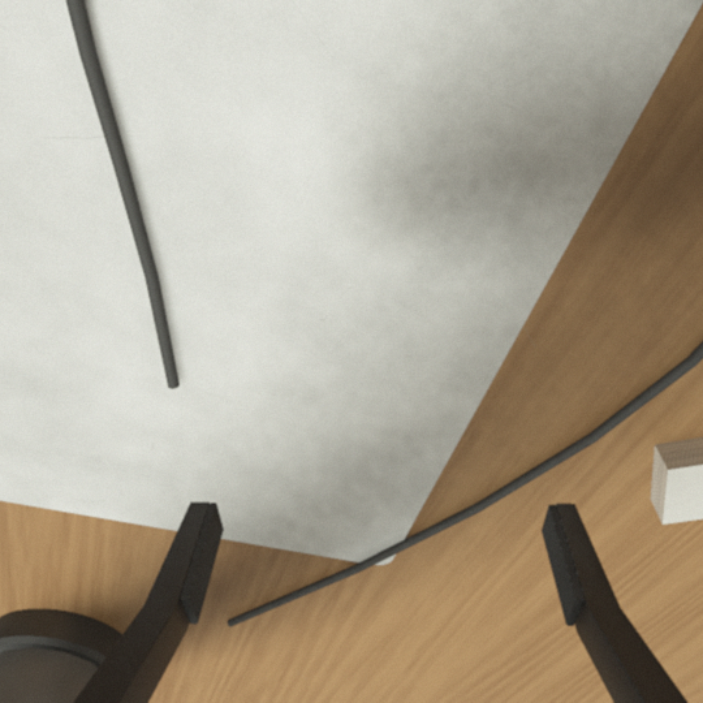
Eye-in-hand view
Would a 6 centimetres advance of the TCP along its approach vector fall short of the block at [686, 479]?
yep
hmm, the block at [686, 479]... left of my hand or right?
right
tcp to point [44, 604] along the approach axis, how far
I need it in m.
about 0.112 metres
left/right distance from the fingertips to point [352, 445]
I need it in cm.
1.5 centimetres left
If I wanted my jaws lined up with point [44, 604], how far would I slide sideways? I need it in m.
0.213 metres left
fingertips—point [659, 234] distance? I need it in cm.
about 14.7 centimetres
